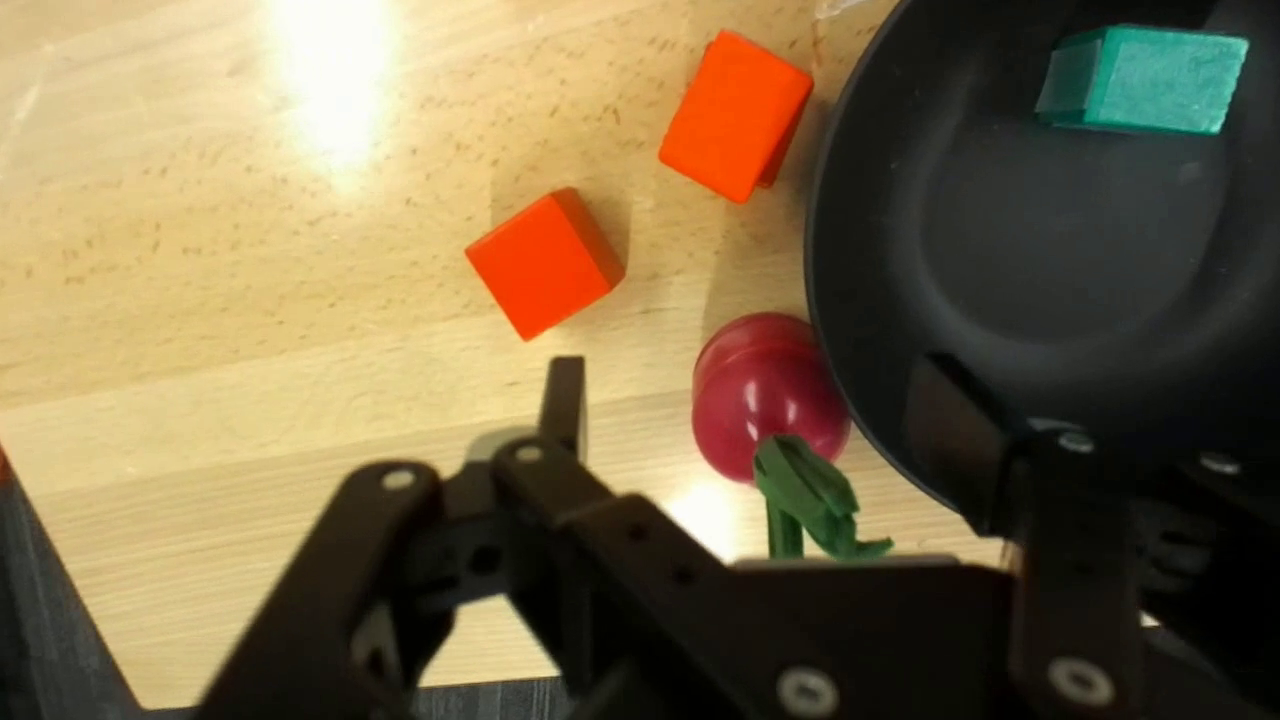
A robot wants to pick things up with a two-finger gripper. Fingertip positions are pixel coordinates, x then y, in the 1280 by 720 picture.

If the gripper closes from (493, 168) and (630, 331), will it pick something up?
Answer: Yes

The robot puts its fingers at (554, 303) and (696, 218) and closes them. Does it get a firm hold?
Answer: No

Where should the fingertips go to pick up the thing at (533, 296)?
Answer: [[492, 169], [609, 343]]

